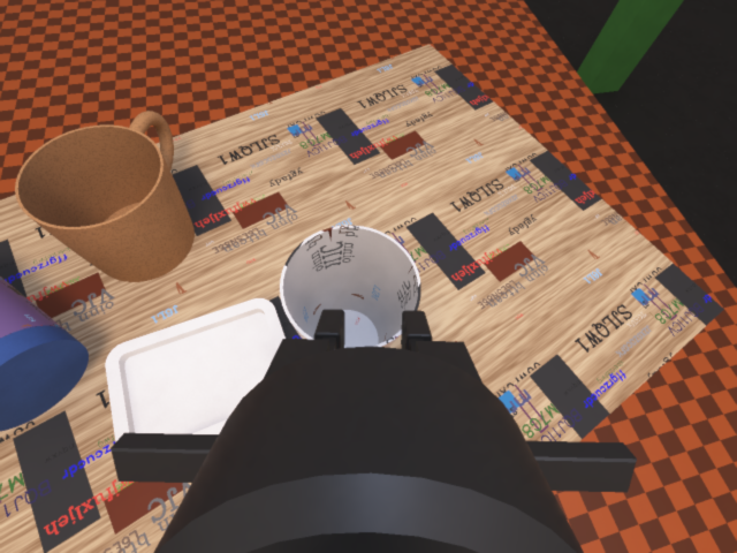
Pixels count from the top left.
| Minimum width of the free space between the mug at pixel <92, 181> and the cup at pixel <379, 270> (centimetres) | 10.4 |
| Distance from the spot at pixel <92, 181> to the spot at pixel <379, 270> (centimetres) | 22.4 |
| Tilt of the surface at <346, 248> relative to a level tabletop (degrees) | 83 |
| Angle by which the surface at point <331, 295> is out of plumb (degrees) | 8 |
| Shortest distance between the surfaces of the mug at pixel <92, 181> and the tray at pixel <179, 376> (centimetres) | 4.9 |
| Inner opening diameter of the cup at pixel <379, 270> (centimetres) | 6.8 |
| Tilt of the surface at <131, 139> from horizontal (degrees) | 89 |
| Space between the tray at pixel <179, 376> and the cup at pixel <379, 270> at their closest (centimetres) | 1.5 |
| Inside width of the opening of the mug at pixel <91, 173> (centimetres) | 8.0 |
